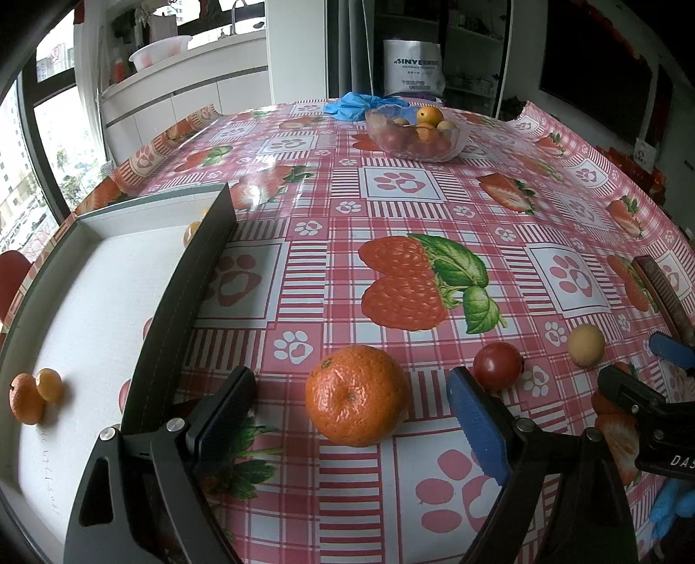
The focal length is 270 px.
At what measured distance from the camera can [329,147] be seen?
0.30 metres

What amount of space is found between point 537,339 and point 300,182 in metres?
0.24

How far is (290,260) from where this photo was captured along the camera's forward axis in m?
0.17

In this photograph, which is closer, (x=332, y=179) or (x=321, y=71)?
(x=332, y=179)

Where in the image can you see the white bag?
[412, 65]

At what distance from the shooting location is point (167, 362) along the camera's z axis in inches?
4.28

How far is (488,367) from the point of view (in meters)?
0.11

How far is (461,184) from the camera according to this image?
0.802 ft

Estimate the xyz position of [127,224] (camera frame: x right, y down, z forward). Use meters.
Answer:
(-0.219, -0.071, 0.188)

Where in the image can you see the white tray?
(91, 303)

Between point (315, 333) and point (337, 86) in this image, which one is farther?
point (337, 86)

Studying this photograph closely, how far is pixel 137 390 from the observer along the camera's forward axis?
8.2 centimetres

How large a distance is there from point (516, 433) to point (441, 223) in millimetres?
170

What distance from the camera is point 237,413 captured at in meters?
0.09

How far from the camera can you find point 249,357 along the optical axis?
0.13m

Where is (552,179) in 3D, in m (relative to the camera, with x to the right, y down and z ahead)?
(0.306, -0.178, 0.292)

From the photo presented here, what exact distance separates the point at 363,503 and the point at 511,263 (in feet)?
0.59

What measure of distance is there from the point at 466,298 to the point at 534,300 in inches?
2.12

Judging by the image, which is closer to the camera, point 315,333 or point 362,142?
point 315,333
